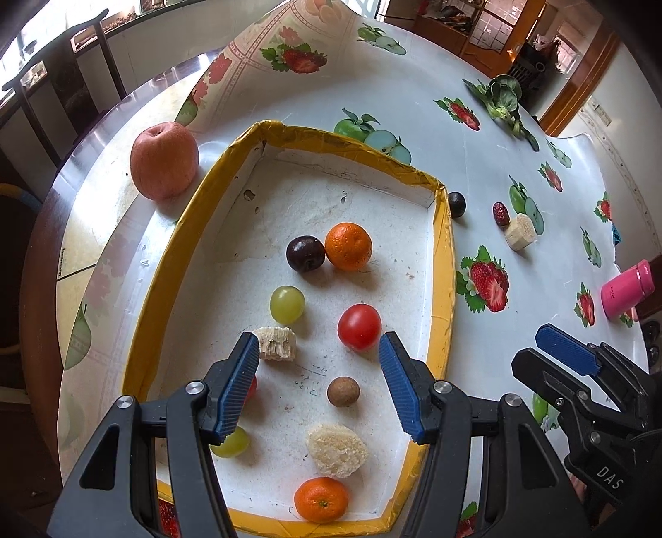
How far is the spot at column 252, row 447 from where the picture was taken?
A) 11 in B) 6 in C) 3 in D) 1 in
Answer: B
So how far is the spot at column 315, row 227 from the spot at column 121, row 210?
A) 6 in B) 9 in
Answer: B
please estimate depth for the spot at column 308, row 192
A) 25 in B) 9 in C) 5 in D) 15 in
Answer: B
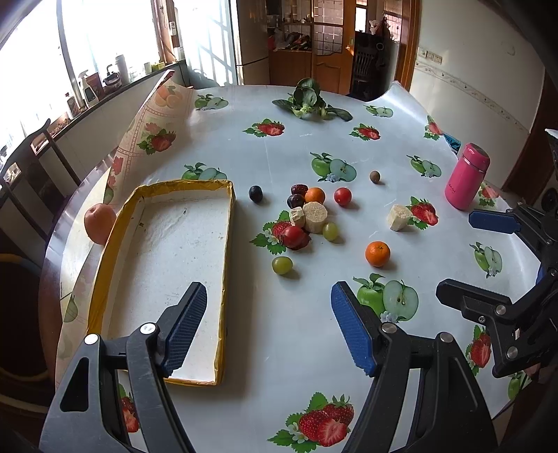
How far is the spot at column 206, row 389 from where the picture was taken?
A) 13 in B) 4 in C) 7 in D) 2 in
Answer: C
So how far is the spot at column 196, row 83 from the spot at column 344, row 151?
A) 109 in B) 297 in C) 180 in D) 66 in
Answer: D
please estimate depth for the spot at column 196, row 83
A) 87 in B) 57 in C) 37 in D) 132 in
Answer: B
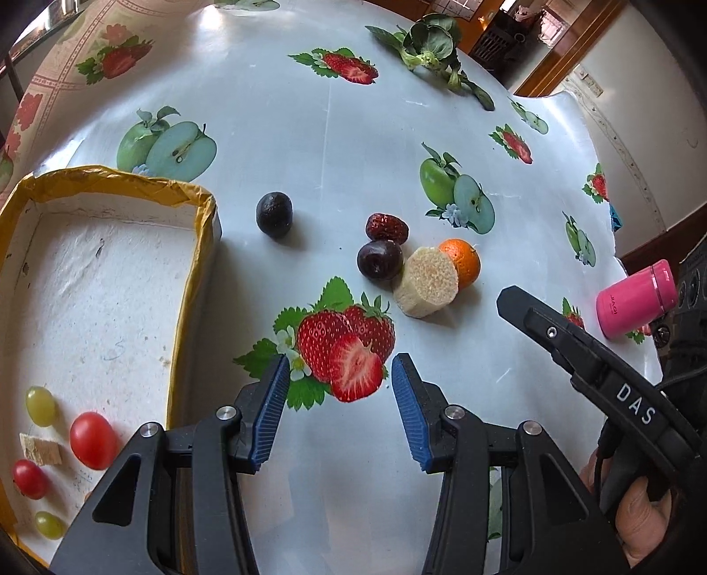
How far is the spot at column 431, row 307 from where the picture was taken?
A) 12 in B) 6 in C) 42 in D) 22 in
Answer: B
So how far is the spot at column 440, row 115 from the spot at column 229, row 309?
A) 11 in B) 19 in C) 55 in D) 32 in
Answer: A
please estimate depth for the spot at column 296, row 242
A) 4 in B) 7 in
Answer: B
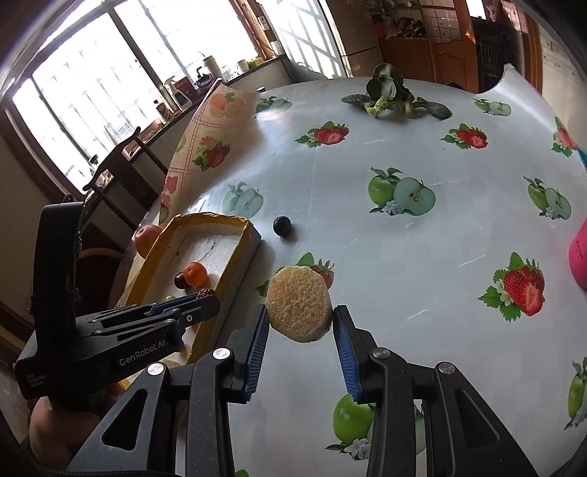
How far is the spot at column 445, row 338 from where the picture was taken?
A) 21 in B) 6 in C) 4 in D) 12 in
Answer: B
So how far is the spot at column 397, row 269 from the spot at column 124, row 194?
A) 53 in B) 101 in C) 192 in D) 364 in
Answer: A
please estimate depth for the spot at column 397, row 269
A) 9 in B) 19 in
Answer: A
